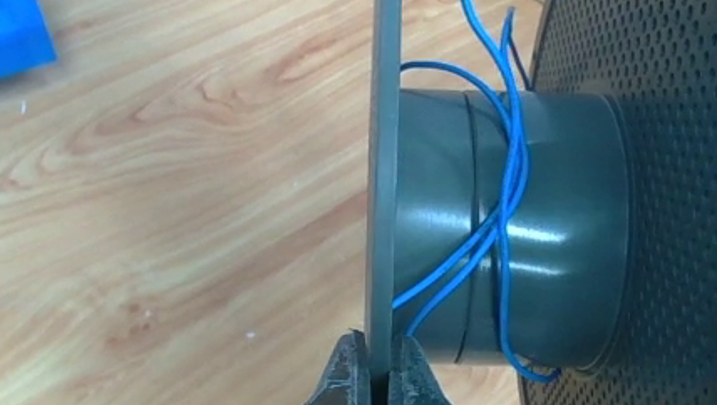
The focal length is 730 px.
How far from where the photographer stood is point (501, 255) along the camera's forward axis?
165mm

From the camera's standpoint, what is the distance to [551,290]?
0.555 ft

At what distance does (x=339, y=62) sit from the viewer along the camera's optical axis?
1.461 ft

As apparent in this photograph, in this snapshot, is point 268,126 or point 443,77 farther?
point 443,77

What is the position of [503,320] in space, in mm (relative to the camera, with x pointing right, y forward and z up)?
(35, 170, -28)

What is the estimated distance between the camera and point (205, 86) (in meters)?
0.423

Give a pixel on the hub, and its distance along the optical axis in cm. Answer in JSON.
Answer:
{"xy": [560, 235], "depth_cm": 16.7}

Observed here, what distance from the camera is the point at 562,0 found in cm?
21.0

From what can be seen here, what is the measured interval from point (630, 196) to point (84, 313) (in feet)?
0.909

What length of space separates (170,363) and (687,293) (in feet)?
0.882

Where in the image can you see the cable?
(518, 166)

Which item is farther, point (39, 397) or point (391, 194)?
point (39, 397)

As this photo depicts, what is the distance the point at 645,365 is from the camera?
152mm

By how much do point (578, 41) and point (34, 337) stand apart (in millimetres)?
280

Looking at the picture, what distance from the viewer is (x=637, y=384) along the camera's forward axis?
154 millimetres

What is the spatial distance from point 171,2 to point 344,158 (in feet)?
0.465

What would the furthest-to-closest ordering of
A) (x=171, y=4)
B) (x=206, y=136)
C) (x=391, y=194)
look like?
(x=171, y=4) > (x=206, y=136) > (x=391, y=194)

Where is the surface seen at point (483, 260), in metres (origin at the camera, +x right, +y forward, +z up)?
(0.029, 0.167, -0.014)

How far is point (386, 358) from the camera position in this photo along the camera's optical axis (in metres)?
0.118
